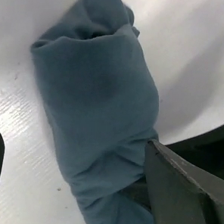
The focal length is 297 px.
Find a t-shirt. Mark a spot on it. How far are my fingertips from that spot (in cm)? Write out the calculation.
Where the fingertips would meet: pixel (74, 144), depth ≈ 14.9 cm
T-shirt: pixel (98, 100), depth ≈ 19.5 cm
Forward = object depth - fingertip depth = 19.5 - 14.9 = 4.6 cm
Right of the fingertips ≈ 1.4 cm
Down from the fingertips ≈ -2.4 cm
Distance = √(forward² + right² + down²) = √(4.6² + 1.4² + (-2.4)²) = 5.4 cm
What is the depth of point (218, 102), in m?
0.303
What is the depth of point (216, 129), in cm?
21.5
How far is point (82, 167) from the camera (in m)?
0.213
